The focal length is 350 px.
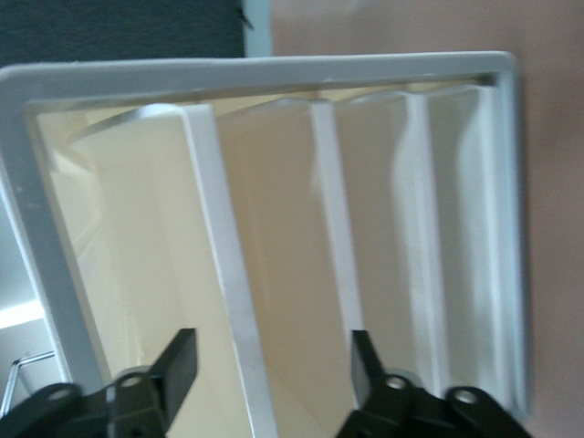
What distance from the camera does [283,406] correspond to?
9.98 inches

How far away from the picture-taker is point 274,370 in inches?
10.32

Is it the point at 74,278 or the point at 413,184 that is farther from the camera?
the point at 413,184

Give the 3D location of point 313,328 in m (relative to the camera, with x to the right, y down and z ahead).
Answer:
(0.012, 0.069, 0.231)

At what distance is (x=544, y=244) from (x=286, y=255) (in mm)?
181

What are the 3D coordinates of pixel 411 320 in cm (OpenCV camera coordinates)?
(8.4, 7.1, 25.6)

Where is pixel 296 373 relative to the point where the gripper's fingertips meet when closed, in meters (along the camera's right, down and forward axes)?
(0.011, 0.045, 0.088)

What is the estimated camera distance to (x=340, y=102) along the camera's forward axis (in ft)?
0.664

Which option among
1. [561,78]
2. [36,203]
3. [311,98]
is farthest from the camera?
[561,78]

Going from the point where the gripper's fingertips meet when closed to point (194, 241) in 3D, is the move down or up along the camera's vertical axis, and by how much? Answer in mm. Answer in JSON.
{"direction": "up", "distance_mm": 52}

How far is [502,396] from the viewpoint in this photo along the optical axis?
0.278m

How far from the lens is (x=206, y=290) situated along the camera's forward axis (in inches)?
8.77

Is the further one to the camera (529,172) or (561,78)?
(529,172)

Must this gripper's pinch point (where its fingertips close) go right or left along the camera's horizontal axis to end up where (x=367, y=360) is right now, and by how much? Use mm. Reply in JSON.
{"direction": "right", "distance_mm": 37}

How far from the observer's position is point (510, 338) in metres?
0.269

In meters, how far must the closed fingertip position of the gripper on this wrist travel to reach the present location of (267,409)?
0.032

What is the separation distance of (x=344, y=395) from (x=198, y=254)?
133 mm

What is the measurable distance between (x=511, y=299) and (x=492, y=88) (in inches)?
6.02

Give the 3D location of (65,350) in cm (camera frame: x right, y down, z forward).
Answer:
(-9.1, 5.1, 13.9)

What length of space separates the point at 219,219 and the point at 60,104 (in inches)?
2.85

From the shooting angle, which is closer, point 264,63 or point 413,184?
point 264,63

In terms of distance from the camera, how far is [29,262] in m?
0.129

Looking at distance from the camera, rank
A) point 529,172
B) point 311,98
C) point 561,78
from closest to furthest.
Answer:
point 311,98 < point 561,78 < point 529,172

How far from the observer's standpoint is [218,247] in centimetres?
15.7

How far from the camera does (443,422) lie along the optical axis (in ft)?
0.334

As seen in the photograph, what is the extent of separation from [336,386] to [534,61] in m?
0.249

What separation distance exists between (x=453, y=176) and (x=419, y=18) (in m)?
0.145
